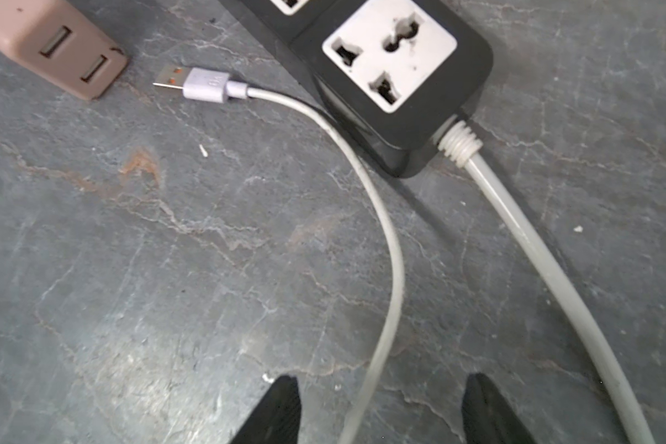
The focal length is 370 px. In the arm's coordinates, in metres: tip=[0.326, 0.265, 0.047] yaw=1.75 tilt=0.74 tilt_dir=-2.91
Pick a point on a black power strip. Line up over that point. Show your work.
Black power strip: pixel (321, 1)
Going straight down, the gripper lands at: (389, 365)
Offset right in the image: about -0.023 m
Offset up in the image: about 0.115 m
Image right, in the arm's axes = (cos(yaw), sin(yaw)) = (cos(1.75), sin(1.75)) = (-0.178, 0.984)
Image up, in the arm's axes = (-sin(yaw), cos(yaw)) = (-0.984, -0.178)
Move = offset right * image right + offset up * image up = -0.023 * (-0.178, 0.984) + 0.115 * (-0.984, -0.178) = (-0.109, -0.043) m
Target = tip + move = (0.326, 0.265) + (-0.109, -0.043) = (0.217, 0.222) m
Distance to move = sqrt((-0.109)^2 + (-0.043)^2) = 0.117 m
Lined up before moving (within 0.02 m)? 0.117 >= 0.02, so no
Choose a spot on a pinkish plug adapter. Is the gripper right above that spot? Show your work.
Pinkish plug adapter: pixel (23, 17)
Going straight down, the gripper lands at: (389, 365)
Offset right in the image: about -0.121 m
Offset up in the image: about 0.104 m
Image right, in the arm's axes = (cos(yaw), sin(yaw)) = (cos(1.75), sin(1.75)) = (-0.178, 0.984)
Image up, in the arm's axes = (-sin(yaw), cos(yaw)) = (-0.984, -0.178)
Move = offset right * image right + offset up * image up = -0.121 * (-0.178, 0.984) + 0.104 * (-0.984, -0.178) = (-0.081, -0.138) m
Target = tip + move = (0.326, 0.265) + (-0.081, -0.138) = (0.245, 0.127) m
Distance to move = sqrt((-0.081)^2 + (-0.138)^2) = 0.160 m
Lined up (within 0.02 m)? 0.160 >= 0.02, so no
